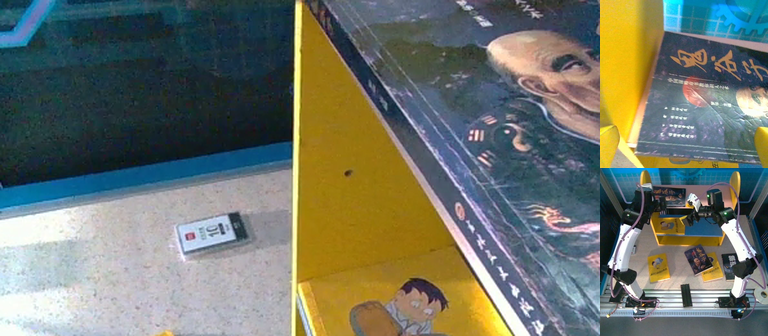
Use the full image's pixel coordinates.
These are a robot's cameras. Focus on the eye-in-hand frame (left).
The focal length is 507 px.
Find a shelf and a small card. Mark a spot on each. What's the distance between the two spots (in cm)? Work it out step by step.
Shelf: at (343, 181), depth ≈ 35.0 cm
Small card: at (210, 234), depth ≈ 64.5 cm
Difference across the image ≈ 17.1 cm
Depth difference = 64.5 − 35.0 = 29.5 cm
Total distance = √(difference across the image² + depth difference²) = √(17.1² + 29.5²) = 34.1 cm
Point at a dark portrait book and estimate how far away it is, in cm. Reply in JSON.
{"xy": [563, 154], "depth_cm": 14.3}
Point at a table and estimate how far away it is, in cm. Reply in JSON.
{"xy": [73, 296], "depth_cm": 57.8}
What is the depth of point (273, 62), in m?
0.708
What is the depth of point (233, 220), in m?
0.663
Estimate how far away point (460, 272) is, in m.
0.432
